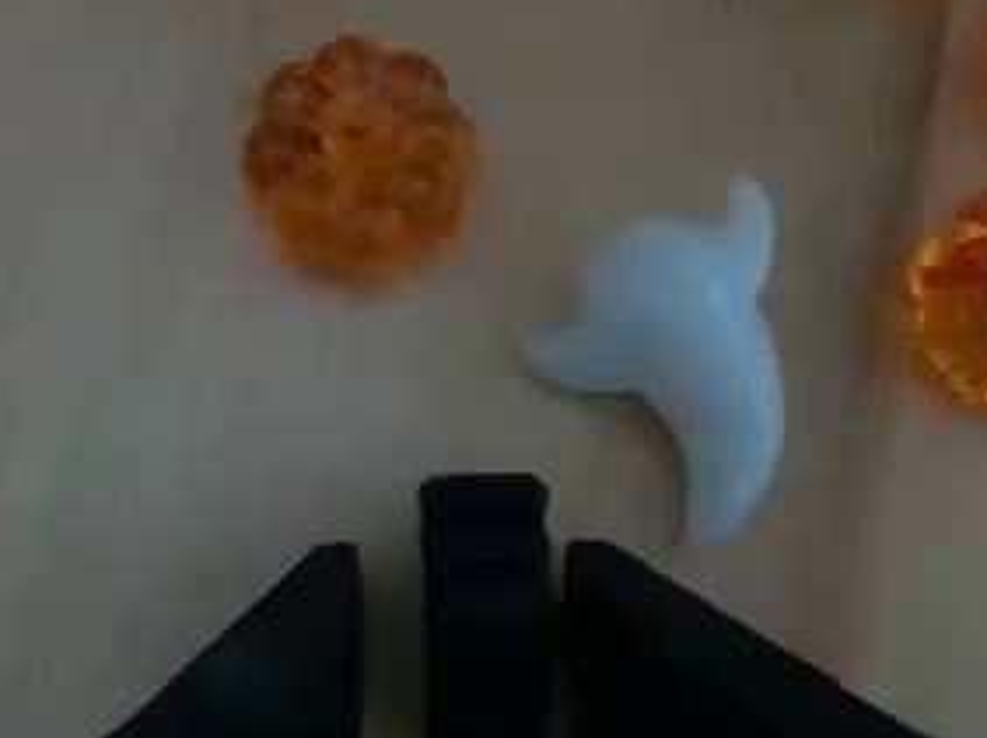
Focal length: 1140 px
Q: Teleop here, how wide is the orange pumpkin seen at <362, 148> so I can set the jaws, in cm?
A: ~2 centimetres.
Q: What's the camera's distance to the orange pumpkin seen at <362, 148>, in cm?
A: ~11 centimetres.
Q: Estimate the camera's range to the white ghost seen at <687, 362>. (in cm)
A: ~11 centimetres.
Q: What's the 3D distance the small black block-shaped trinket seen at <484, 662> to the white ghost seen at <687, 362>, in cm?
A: ~3 centimetres.
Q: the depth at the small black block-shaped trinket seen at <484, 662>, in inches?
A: ~4 inches.
